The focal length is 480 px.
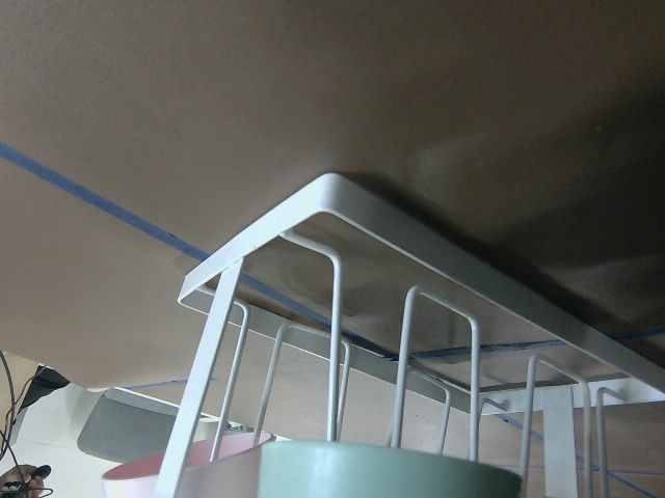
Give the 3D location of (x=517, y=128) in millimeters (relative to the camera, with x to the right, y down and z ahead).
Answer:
(48, -32, 127)

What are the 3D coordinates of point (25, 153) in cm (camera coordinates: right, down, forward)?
(-11.1, -3.6, 17.3)

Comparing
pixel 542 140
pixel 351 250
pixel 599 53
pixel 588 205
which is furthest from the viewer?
pixel 351 250

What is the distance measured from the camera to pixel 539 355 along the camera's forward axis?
235mm

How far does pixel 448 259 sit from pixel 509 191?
0.036 metres

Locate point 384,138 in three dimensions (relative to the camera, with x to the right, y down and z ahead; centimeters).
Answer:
(1.5, -3.2, 13.8)

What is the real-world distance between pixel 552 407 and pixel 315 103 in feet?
0.861

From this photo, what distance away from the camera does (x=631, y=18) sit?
9.7cm

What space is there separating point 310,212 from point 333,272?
7.0 centimetres

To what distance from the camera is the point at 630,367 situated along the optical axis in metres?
0.231

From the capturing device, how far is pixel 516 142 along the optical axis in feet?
0.430

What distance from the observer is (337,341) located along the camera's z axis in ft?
0.572

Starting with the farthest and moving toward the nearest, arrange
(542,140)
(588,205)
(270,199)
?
(270,199) > (588,205) > (542,140)

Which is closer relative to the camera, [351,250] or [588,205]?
[588,205]

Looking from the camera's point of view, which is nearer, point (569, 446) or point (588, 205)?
point (588, 205)

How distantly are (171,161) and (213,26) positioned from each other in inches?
2.37

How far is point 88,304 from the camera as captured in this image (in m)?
0.315

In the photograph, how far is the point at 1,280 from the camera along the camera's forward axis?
11.88 inches

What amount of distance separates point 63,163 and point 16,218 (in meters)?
0.068

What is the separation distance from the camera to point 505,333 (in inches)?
9.68

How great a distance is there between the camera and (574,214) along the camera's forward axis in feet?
0.504

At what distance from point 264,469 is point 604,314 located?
161 mm

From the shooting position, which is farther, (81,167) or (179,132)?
(81,167)
